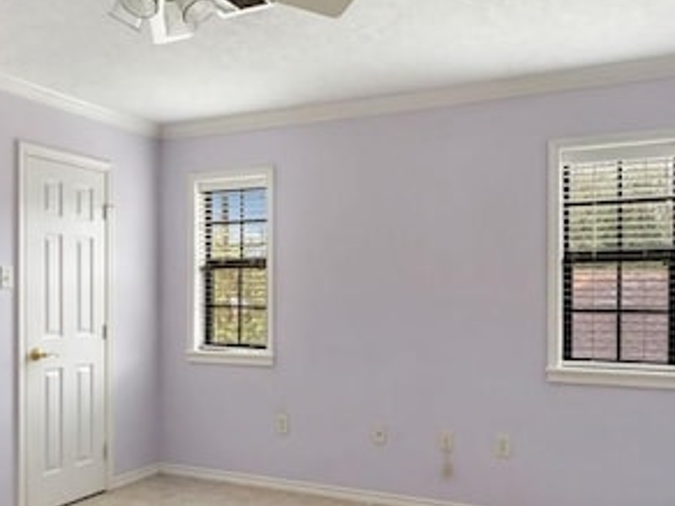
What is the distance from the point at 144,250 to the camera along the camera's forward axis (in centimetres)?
498

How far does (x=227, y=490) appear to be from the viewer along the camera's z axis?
4.58 meters

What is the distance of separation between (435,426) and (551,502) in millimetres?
742

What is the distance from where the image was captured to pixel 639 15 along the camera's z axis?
325 centimetres

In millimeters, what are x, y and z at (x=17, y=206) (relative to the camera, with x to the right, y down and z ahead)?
(-1818, -260, 3944)

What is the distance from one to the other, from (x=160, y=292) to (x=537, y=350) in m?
2.64

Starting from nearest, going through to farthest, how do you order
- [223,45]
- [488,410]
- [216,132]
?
[223,45] → [488,410] → [216,132]

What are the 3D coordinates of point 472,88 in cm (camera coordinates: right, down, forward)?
(76, -93, 422)

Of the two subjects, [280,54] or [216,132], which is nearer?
[280,54]

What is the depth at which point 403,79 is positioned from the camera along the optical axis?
162 inches

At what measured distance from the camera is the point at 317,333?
181 inches

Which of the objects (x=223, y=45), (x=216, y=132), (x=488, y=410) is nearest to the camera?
(x=223, y=45)

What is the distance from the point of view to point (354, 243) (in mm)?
4521

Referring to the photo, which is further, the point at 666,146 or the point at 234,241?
the point at 234,241

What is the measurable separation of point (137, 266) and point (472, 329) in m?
2.32

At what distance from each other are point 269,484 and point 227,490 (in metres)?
0.28

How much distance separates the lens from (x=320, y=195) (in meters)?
4.64

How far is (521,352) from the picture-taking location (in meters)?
4.06

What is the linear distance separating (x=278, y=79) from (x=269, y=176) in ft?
2.87

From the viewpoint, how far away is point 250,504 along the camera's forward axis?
4285 millimetres

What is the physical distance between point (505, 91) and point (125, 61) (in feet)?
6.84

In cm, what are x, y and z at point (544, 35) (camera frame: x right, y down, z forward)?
(95, -100, 346)

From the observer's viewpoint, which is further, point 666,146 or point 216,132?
point 216,132
